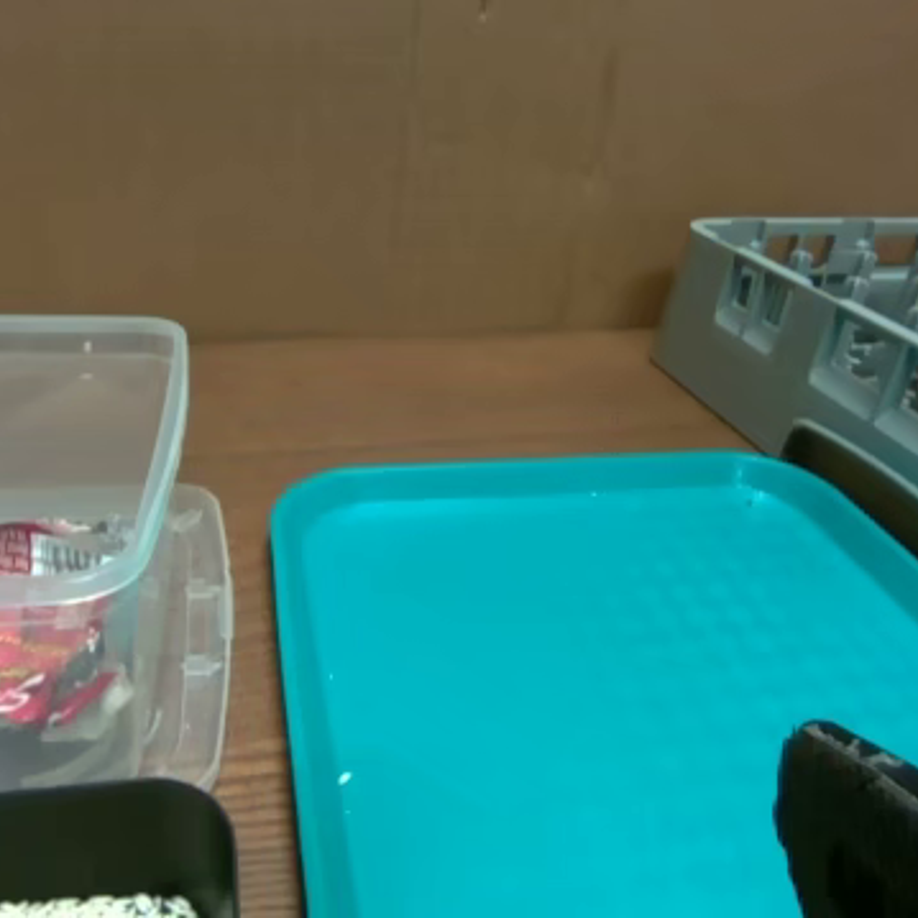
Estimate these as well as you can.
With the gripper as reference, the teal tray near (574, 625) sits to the right.
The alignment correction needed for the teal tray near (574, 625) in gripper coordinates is 8.1 cm right and 15.0 cm down.
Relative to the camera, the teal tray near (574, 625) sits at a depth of 36.0 cm.
